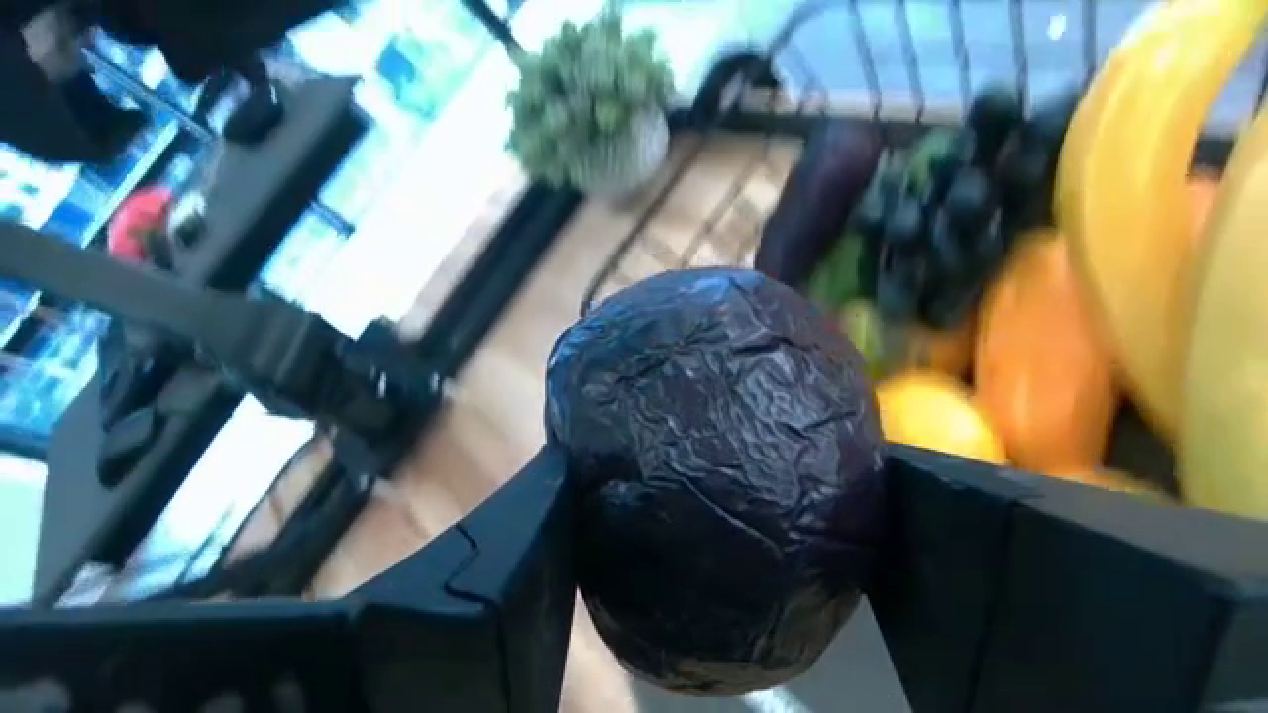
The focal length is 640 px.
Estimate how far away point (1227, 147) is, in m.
0.30
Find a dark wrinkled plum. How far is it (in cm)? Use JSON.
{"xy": [718, 466], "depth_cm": 8.2}
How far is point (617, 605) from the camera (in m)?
0.09
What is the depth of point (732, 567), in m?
0.08
